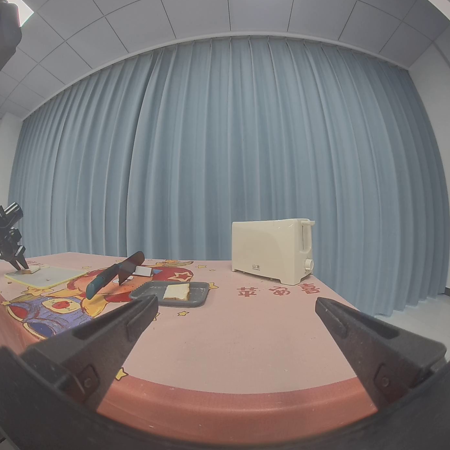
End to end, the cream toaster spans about 23.5 cm.
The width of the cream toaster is 14.9 cm.
